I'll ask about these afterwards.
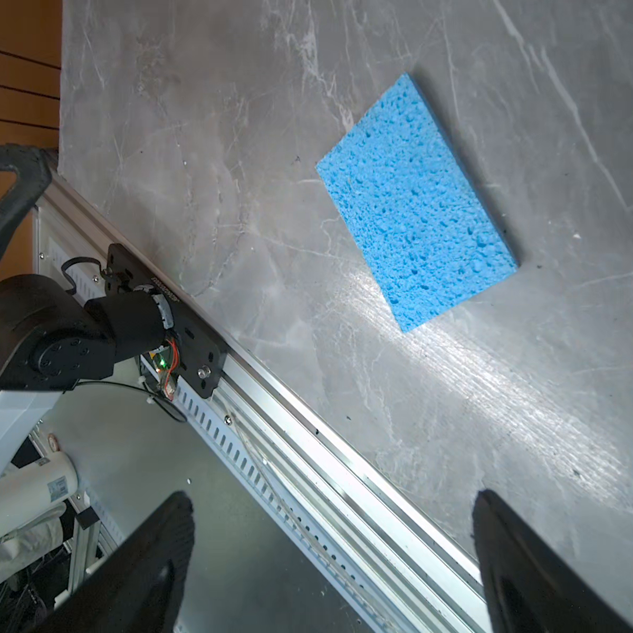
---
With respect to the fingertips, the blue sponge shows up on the right side of the frame.
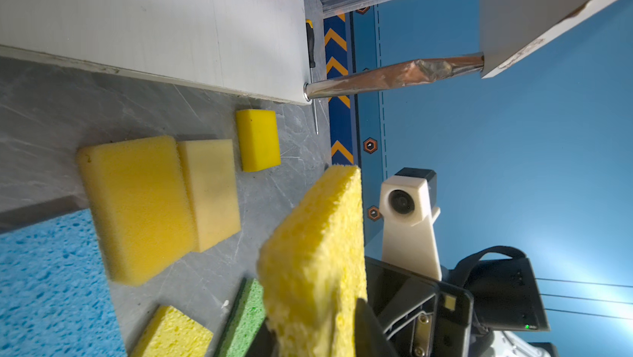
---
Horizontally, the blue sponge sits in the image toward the left.
